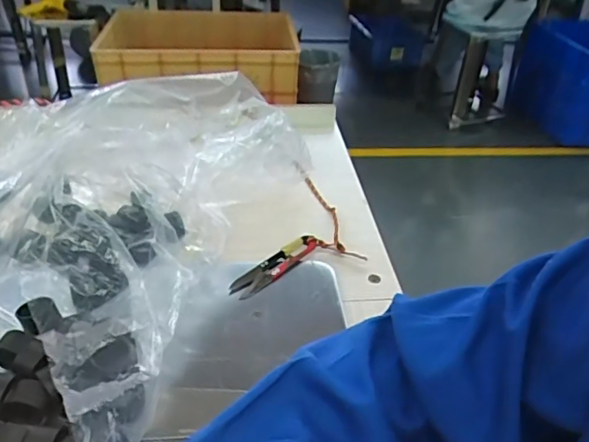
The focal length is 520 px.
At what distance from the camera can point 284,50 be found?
213.5 centimetres

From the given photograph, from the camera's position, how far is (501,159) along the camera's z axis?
247.9cm

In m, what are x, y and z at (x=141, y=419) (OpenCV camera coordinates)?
(-0.105, 0.136, 0.355)

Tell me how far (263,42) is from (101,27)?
0.749 m

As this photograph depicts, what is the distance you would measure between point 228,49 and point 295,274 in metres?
1.829

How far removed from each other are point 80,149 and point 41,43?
7.628 feet

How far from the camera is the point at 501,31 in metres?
2.464

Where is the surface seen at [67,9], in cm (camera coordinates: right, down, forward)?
(-97.3, -90.5, 221.3)

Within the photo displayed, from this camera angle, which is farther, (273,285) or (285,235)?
(285,235)

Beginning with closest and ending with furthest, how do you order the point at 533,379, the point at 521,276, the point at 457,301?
the point at 533,379, the point at 521,276, the point at 457,301

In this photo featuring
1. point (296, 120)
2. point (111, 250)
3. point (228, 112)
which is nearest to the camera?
point (111, 250)

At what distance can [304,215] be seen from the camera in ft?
1.930

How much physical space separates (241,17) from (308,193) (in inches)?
71.29

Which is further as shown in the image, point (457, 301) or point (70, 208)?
point (70, 208)

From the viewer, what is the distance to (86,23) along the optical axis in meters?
2.278

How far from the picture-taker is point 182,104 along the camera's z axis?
1.746 feet

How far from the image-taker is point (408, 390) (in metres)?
0.312

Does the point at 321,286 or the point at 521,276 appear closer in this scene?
the point at 521,276

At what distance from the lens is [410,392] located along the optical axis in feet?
1.022

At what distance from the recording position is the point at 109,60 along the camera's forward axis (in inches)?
78.68

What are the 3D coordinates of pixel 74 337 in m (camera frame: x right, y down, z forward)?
(-0.161, 0.085, 0.379)

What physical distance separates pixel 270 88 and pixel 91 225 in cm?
184.3

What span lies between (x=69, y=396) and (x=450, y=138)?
2.459 m
